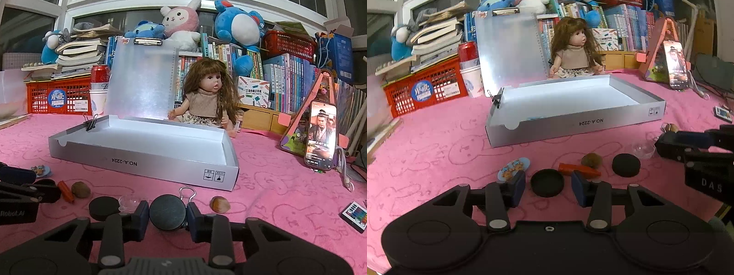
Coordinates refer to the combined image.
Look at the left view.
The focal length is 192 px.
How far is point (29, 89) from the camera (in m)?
0.66
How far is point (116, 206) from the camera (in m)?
0.19
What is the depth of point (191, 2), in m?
0.63
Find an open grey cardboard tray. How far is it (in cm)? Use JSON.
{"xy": [144, 164], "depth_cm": 25.7}
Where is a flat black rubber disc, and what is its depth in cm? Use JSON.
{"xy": [167, 212], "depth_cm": 14.9}
